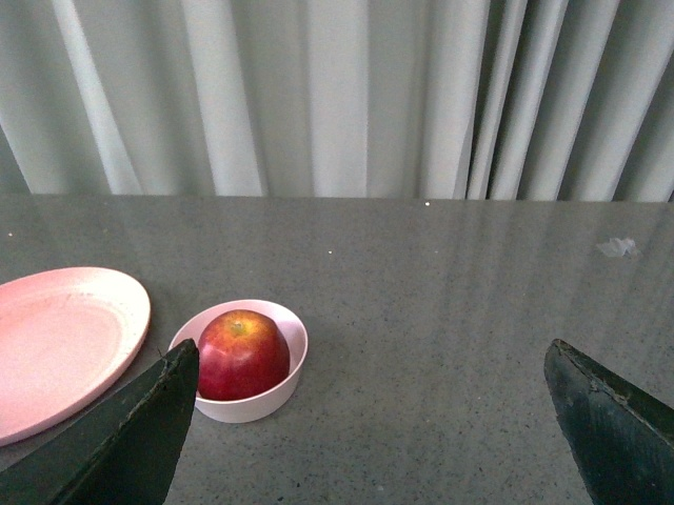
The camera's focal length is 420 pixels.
Is the apple located at 244,352 leftwards compared to the claw? Reply YES or NO. YES
How far is the bowl located at 256,407 from the end of the gripper fingers? Tell me briefly. It's 25.9 cm.
find the forward offset of the apple located at 244,352 from the fingertips along the approach axis
Tell me briefly. 16.8 cm forward.
For pointing straight at the apple located at 244,352, is the needed shift up or down in the camera frame? Tell me briefly. That's a move down.
